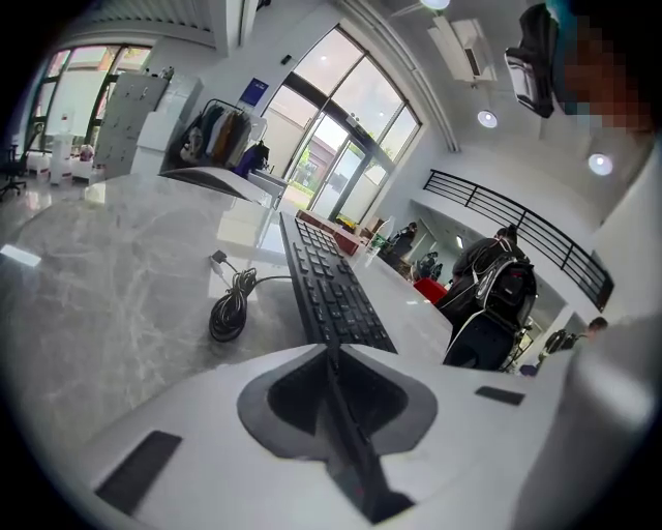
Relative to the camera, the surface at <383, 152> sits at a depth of 3.51m.
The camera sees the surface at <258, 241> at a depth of 0.30m.
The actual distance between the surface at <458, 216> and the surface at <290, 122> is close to 4.67m.
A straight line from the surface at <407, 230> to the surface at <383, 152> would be 2.23m long.
